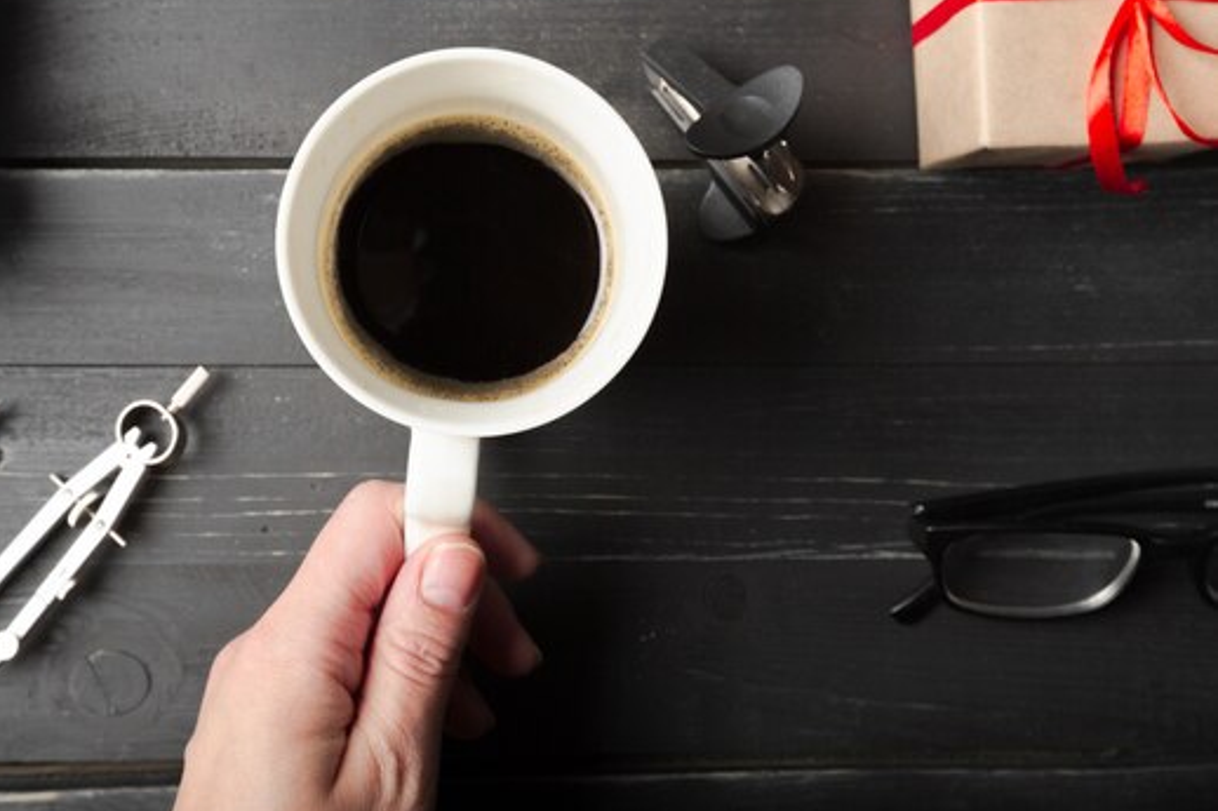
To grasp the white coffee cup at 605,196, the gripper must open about 8 cm.
